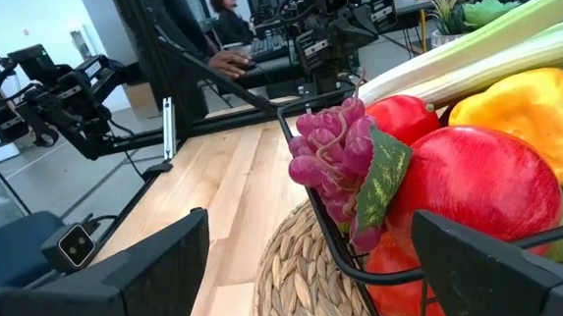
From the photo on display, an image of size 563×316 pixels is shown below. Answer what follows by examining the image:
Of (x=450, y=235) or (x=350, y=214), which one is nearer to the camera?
(x=450, y=235)

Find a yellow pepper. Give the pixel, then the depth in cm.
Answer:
(529, 112), 18.0 cm

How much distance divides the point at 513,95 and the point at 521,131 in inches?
0.87

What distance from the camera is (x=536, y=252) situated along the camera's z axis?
0.14 m

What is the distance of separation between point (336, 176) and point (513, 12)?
15.3 centimetres

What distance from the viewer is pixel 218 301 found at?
12.54 inches

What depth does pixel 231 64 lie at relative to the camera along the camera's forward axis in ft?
3.66

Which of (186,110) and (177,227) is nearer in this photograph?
(177,227)

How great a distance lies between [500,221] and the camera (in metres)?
0.13

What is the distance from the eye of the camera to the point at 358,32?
51.0cm

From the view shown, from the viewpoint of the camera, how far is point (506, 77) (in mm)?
203

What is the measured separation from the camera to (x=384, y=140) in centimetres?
15.9

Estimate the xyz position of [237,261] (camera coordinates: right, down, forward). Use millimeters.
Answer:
(-51, 119, 364)

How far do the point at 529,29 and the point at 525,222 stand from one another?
12.4 centimetres

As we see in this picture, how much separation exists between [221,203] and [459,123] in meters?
0.36

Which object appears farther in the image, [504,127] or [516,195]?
[504,127]

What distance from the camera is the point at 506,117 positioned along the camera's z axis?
0.19 metres

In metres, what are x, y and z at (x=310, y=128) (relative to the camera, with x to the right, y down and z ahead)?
(0.019, -0.019, 0.201)
